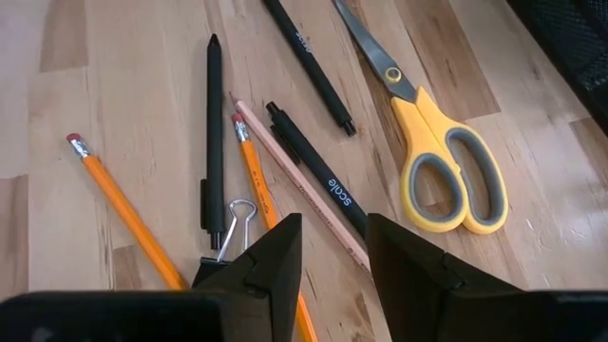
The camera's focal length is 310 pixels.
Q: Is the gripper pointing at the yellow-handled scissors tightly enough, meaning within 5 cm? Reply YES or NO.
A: NO
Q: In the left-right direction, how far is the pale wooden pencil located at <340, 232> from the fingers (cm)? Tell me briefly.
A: Approximately 0.7 cm to the right.
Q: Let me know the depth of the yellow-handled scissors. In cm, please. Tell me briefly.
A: Looks like 19.2 cm.
